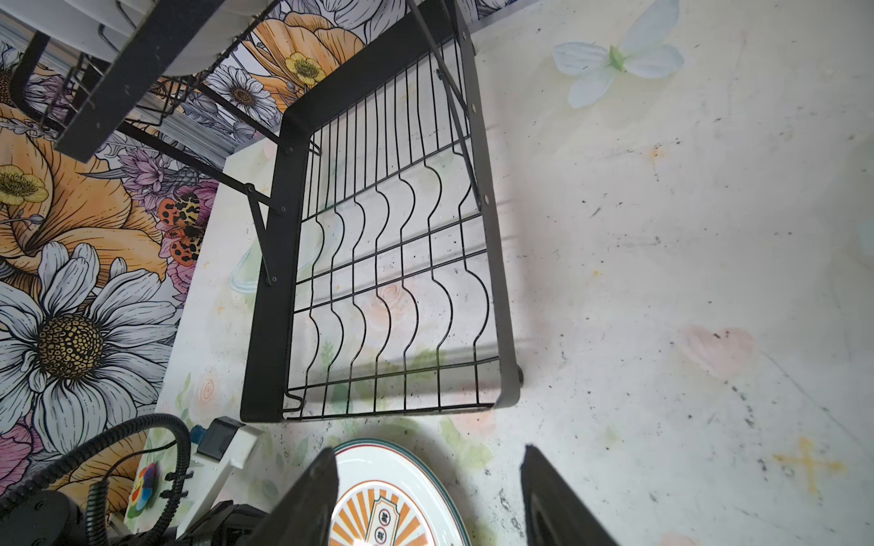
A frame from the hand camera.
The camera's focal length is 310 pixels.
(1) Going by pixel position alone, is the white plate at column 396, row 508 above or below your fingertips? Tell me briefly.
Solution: In the image, the white plate at column 396, row 508 is below the fingertips.
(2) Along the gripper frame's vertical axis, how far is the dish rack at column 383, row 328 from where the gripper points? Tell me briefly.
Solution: It's 3.8 in down.
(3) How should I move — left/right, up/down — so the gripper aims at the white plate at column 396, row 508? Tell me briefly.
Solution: The offset is 1.0 in left and 7.9 in down.
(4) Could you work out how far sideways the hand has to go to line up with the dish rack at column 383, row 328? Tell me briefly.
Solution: About 1.8 in left.
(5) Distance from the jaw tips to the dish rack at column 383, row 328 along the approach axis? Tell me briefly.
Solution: The dish rack at column 383, row 328: 8.5 in.
